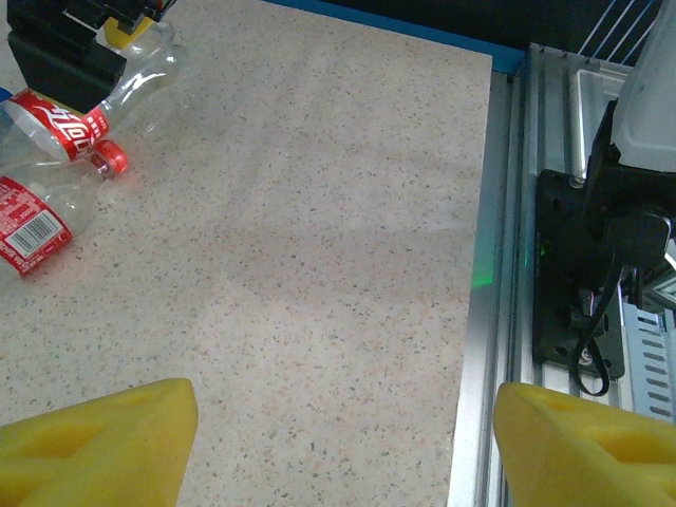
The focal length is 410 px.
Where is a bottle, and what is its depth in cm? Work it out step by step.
Location: (45, 198)
Edges: (21, 165), (75, 234)
Apparent size = √((75 − 21)² + (234 − 165)²) = 88 px
Physical size ≈ 6.6 cm
Depth = focal length × physical size ÷ apparent size = 410 × 6.6 ÷ 88 = 30.8 cm
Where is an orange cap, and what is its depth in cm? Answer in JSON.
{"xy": [107, 148], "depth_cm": 35.6}
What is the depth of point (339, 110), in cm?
43.8
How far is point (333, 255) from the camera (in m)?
0.354
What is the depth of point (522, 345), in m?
0.334
